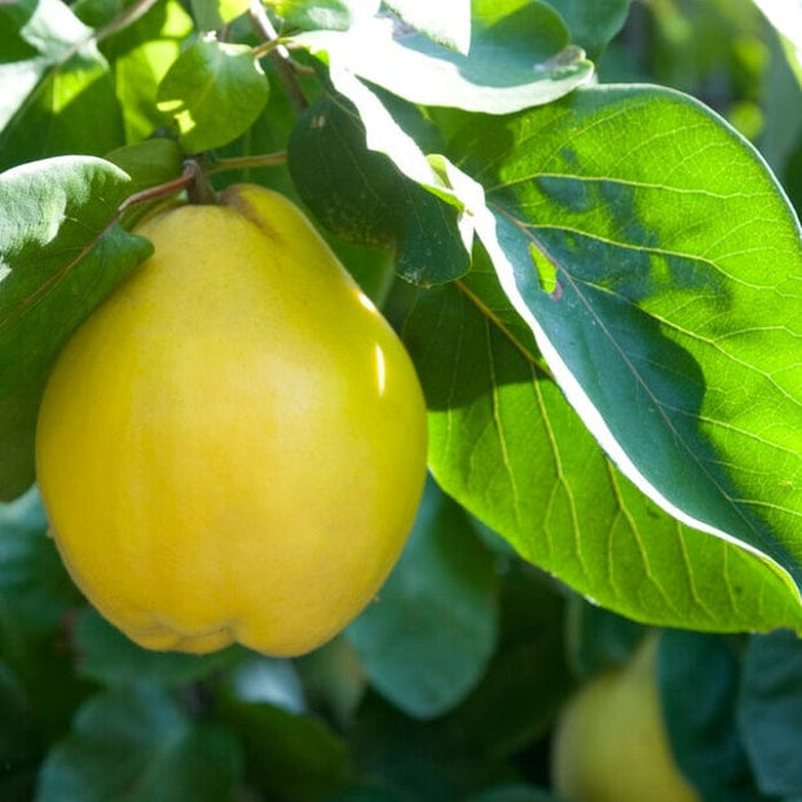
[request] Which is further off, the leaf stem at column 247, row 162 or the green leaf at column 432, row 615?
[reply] The green leaf.
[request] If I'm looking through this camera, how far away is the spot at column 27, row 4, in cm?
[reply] Approx. 45.0 centimetres.
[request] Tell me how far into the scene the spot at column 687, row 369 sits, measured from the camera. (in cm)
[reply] Approx. 41.9 centimetres.
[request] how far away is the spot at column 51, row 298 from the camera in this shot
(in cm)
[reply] Approx. 41.1 centimetres.
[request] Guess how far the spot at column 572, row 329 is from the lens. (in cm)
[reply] Approx. 41.0 centimetres.
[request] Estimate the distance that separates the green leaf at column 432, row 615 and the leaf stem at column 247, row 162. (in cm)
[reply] Approx. 23.8 centimetres.
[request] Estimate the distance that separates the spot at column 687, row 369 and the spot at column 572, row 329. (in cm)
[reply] Approx. 2.4 centimetres.
